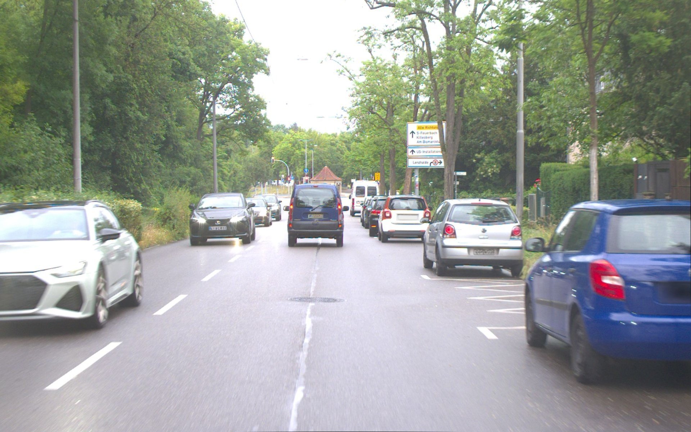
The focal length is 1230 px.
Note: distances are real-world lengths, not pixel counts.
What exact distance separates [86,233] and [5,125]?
3212 cm

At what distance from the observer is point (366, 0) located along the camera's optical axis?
52544mm

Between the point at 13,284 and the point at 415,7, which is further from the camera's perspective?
the point at 415,7

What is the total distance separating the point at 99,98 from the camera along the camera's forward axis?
60.2 metres

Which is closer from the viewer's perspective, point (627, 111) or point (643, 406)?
point (643, 406)

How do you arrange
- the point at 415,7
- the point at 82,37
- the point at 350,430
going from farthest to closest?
the point at 82,37
the point at 415,7
the point at 350,430

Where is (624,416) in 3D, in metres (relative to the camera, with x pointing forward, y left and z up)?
(8.77, -2.00, -1.45)

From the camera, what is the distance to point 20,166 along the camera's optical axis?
44.7m

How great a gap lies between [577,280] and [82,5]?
54638mm

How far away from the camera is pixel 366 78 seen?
77.9m

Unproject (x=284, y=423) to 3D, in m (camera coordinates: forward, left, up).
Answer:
(8.15, 0.39, -1.39)

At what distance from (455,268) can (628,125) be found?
485 inches

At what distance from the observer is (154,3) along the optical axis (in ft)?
186

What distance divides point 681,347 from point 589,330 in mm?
843

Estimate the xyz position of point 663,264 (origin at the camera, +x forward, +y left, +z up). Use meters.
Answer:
(9.53, -2.48, -0.40)

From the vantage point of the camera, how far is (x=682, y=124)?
2959 centimetres

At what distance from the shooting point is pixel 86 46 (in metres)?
62.1

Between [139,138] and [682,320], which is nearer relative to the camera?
[682,320]

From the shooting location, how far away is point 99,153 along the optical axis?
201 feet

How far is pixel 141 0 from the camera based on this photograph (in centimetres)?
5667

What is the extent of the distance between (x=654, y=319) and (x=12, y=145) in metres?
38.2

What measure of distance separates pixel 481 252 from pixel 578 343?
12.2m

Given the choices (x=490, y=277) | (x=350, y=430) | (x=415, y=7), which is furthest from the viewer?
(x=415, y=7)
